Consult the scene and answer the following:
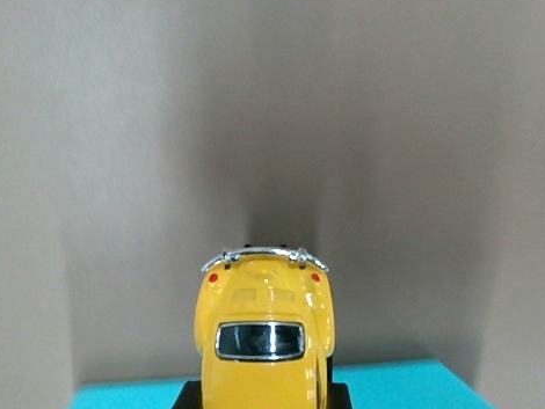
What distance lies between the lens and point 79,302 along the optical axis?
12.12 inches

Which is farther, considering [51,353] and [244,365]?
[51,353]

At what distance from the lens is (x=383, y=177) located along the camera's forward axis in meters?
0.33

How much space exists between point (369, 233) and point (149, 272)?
6.41 inches

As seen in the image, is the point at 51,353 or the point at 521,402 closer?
the point at 51,353

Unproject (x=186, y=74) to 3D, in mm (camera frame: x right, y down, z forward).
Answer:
(-54, -81, 289)

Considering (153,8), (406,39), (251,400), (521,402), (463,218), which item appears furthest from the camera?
(521,402)

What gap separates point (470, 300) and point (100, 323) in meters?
0.29

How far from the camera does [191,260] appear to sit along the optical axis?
316 millimetres

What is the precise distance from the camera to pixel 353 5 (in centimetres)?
29.8

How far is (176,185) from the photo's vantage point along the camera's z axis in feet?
0.99

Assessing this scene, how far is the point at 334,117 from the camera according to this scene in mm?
313

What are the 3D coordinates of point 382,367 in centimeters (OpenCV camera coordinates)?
(9.1, 13.6, 36.0)

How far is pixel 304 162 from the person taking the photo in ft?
1.04

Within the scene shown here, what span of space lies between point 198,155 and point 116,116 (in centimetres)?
5.5

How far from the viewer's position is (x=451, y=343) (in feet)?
1.24

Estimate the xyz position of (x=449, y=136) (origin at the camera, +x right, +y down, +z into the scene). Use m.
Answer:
(0.131, -0.051, 0.332)

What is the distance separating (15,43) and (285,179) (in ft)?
0.59

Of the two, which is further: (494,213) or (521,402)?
(521,402)

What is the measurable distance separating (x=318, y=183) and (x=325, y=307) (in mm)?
182

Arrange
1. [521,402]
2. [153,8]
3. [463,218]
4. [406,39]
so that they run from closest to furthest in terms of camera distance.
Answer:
[153,8], [406,39], [463,218], [521,402]

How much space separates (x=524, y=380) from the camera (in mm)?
404

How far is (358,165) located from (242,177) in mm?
84
